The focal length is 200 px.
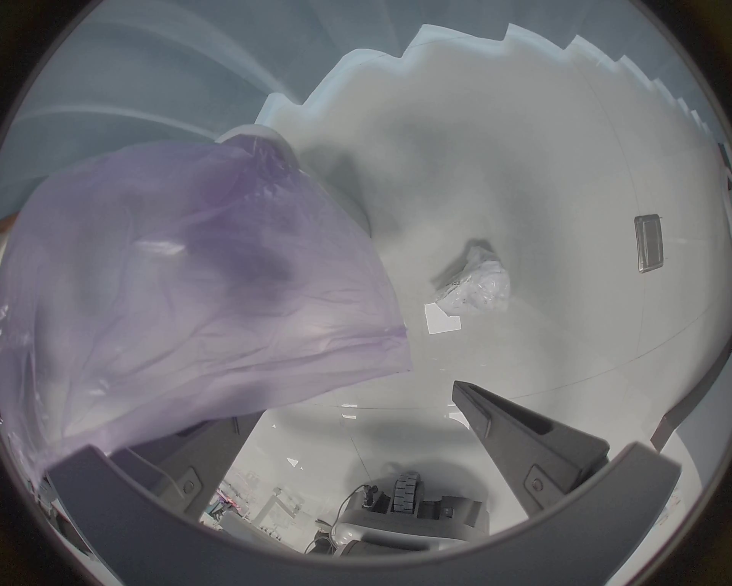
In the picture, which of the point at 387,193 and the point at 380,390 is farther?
the point at 380,390

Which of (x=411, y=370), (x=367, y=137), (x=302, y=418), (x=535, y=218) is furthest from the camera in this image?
(x=302, y=418)

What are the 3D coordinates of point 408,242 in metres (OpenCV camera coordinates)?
(0.080, -0.095, 0.347)

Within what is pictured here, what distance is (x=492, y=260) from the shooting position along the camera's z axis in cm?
25.7

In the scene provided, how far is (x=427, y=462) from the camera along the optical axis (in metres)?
0.444

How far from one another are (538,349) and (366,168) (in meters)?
0.492

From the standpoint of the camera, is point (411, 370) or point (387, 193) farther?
point (411, 370)

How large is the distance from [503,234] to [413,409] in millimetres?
418

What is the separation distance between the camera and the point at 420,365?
39.3 centimetres

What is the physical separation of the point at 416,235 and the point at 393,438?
513 mm

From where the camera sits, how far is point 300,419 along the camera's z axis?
566 millimetres

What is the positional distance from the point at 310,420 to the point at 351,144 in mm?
751

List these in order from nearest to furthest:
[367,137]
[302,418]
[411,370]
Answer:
[367,137], [411,370], [302,418]

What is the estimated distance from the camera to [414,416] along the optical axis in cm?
42.5

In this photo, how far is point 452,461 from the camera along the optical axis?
41.8 centimetres

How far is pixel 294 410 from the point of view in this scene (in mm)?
565

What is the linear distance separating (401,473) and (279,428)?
469 millimetres

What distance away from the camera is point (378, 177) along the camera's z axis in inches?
13.24

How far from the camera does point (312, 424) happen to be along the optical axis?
55.3 centimetres

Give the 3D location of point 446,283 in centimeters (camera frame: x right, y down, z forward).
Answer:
(14.9, -2.0, 34.3)

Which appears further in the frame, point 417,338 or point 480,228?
point 417,338

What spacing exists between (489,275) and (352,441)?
584 mm

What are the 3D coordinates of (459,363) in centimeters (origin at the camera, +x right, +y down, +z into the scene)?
(19.1, 13.9, 36.4)
